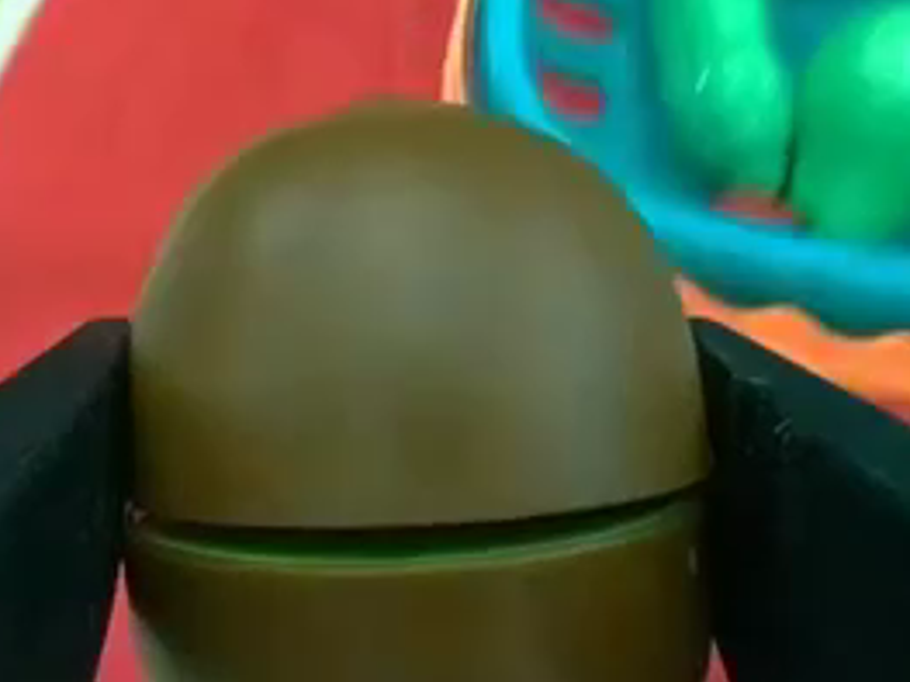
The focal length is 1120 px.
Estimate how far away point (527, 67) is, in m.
0.199
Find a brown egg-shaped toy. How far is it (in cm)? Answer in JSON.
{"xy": [420, 410], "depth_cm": 8.0}
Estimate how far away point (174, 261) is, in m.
0.095
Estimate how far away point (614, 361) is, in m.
0.084
